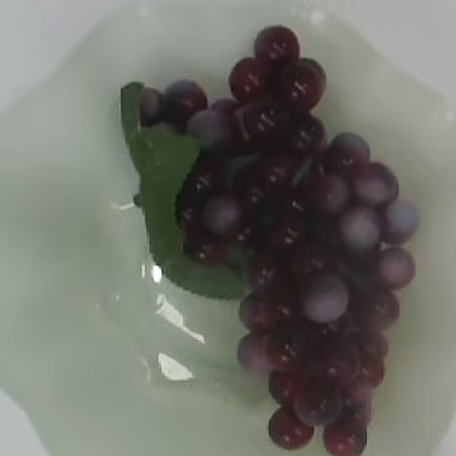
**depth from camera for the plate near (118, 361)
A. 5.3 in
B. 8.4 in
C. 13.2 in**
C. 13.2 in

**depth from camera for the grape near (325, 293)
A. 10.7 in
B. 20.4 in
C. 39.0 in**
A. 10.7 in

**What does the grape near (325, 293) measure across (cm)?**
1.7 cm

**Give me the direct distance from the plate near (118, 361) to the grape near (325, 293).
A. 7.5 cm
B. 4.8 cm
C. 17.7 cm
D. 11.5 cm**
D. 11.5 cm

